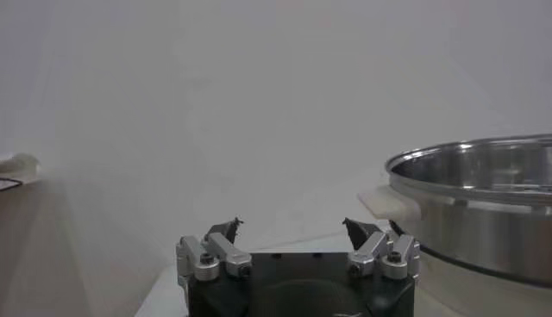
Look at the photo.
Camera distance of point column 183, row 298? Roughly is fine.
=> about 0.52 m
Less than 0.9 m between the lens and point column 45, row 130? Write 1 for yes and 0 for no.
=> 1
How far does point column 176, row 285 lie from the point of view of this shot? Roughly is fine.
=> about 0.57 m
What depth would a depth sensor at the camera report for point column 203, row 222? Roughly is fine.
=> about 0.67 m
